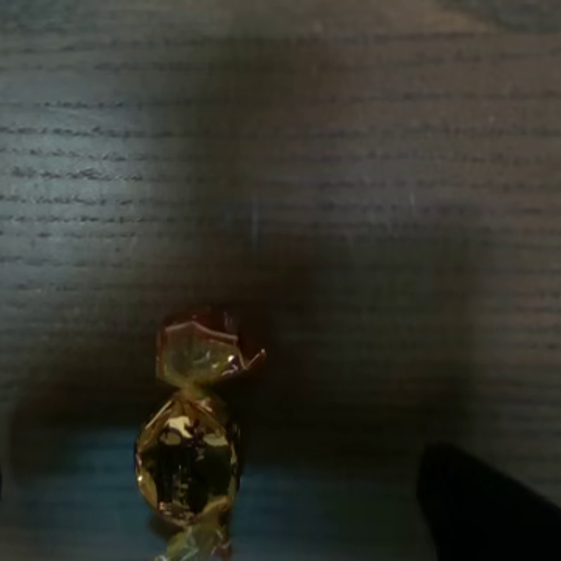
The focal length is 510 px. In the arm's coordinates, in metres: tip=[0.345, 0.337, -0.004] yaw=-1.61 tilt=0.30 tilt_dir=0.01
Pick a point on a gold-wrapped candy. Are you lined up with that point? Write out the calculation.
Gold-wrapped candy: at (187, 458)
Going straight down, the gripper lands at: (215, 441)
Gap right in the image ≈ -0.005 m
Gap up in the image ≈ 0.000 m
Image right, in the arm's axes = (cos(yaw), sin(yaw)) = (cos(-1.61), sin(-1.61)) = (-0.039, -0.999)
Image up, in the arm's axes = (-sin(yaw), cos(yaw)) = (0.999, -0.039)
Move = gap right * image right + gap up * image up = -0.005 * (-0.039, -0.999) + 0.000 * (0.999, -0.039) = (0.000, 0.005) m
Target = tip + move = (0.345, 0.337) + (0.000, 0.005) = (0.345, 0.342) m
Distance to move = sqrt(0.000^2 + 0.005^2) = 0.005 m
Lined up (within 0.02 m)? 0.005 < 0.02, so yes
